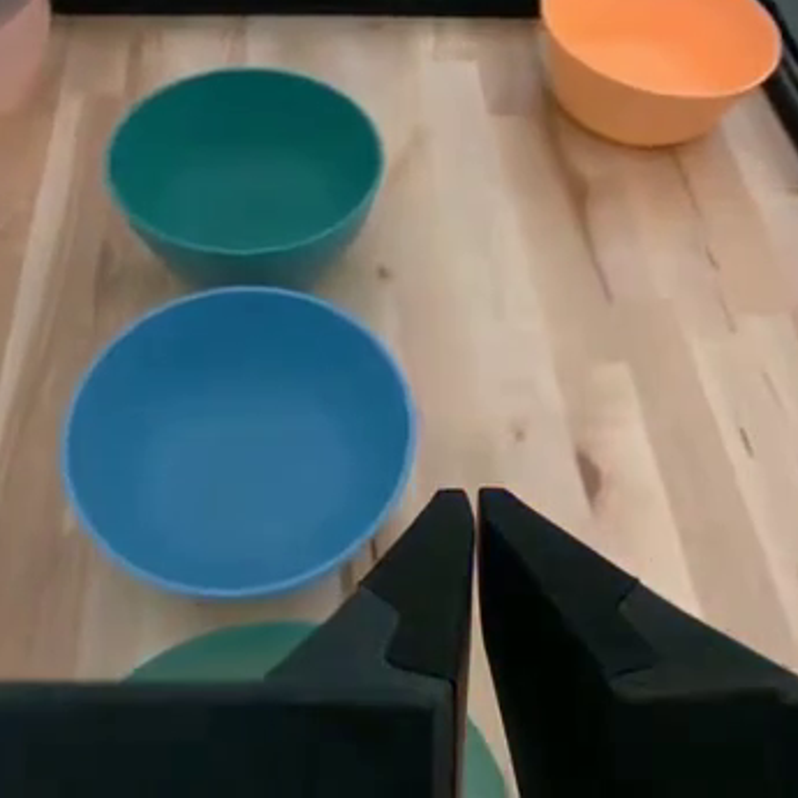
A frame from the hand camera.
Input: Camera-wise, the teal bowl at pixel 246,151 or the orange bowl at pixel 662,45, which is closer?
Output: teal bowl
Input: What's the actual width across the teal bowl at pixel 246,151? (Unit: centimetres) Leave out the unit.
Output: 14.8
